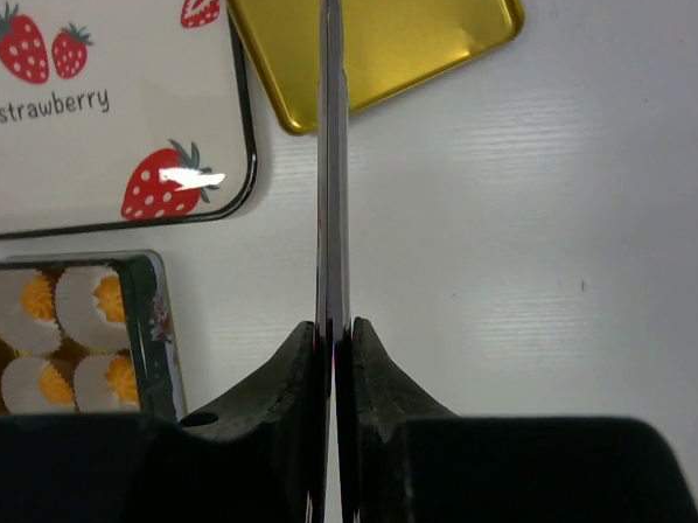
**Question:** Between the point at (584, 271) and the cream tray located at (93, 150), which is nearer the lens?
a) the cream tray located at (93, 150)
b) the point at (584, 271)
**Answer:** b) the point at (584, 271)

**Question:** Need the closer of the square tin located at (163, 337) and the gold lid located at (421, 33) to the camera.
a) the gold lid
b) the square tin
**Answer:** a) the gold lid

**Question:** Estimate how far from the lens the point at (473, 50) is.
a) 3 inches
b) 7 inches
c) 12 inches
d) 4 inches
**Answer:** c) 12 inches

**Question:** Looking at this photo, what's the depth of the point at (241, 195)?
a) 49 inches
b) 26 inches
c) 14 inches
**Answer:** c) 14 inches

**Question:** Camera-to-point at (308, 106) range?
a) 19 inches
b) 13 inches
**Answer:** b) 13 inches

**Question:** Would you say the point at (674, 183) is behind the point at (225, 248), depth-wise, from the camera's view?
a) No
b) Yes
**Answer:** a) No

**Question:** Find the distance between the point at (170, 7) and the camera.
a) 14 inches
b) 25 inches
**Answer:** a) 14 inches

